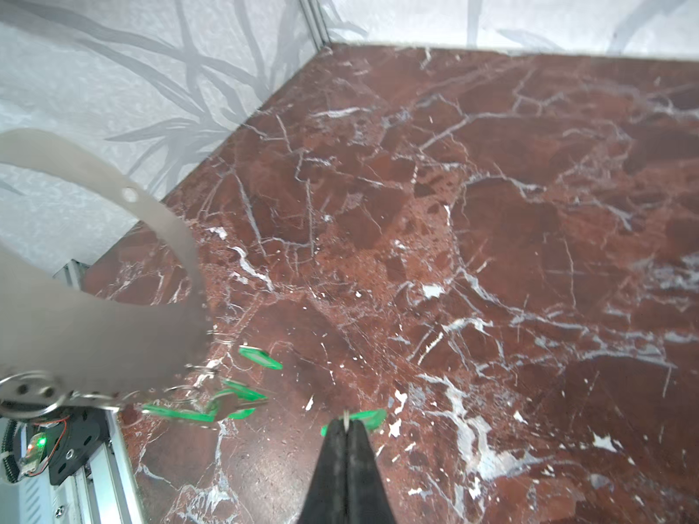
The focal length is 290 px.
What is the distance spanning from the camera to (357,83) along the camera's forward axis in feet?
1.826

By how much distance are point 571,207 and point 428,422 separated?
237 millimetres

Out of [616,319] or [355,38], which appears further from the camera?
[355,38]

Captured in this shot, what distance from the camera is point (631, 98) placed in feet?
1.106

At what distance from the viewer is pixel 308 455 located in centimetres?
25.9

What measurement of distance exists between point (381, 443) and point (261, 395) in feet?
0.421

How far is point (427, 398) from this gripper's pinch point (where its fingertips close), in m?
0.181

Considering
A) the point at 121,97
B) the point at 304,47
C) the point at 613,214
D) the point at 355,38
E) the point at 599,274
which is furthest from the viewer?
the point at 304,47

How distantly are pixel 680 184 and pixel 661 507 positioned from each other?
249 millimetres

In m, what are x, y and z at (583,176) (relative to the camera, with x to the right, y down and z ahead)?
(0.238, -0.081, 0.308)

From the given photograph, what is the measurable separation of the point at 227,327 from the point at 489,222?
0.325 m

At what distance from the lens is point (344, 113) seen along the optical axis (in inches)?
20.40

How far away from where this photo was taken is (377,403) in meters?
0.263

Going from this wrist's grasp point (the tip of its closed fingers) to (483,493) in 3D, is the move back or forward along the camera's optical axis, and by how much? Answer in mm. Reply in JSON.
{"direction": "forward", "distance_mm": 116}

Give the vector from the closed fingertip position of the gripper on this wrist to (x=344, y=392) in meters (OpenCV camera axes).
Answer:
(-0.002, 0.064, 0.183)

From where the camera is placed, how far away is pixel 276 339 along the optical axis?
1.082 feet

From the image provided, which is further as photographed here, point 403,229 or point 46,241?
point 46,241

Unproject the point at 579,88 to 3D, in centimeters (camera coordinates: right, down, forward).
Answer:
(27.9, -19.7, 36.7)

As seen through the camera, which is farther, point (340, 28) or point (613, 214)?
point (340, 28)

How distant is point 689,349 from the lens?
21.5cm

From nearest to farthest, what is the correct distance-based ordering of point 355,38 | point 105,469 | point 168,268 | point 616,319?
1. point 616,319
2. point 105,469
3. point 168,268
4. point 355,38

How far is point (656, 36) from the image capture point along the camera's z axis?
14.64 inches

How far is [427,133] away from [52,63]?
0.605 metres

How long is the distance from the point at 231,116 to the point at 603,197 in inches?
27.70

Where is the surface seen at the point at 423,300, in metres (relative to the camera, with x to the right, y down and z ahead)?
(0.074, 0.036, 0.297)

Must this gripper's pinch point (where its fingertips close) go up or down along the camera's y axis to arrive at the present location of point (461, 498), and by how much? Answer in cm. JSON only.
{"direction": "down", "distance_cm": 10.8}

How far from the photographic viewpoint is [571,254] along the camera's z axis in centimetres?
27.3
